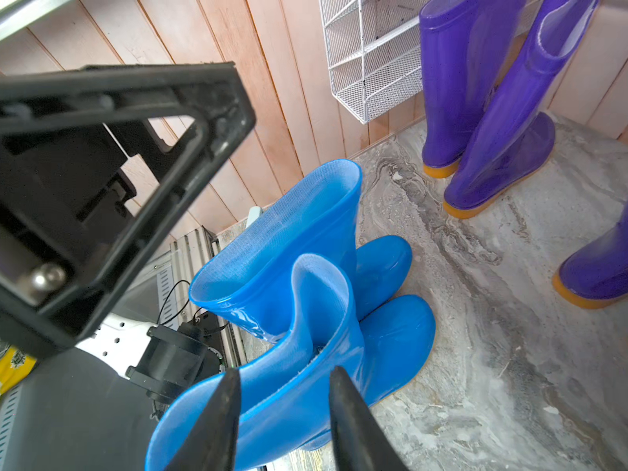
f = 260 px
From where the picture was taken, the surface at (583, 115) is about 54.1 centimetres away.
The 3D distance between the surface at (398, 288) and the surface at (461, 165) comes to 19.6 centimetres.
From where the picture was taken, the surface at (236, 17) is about 39.3 centimetres away.
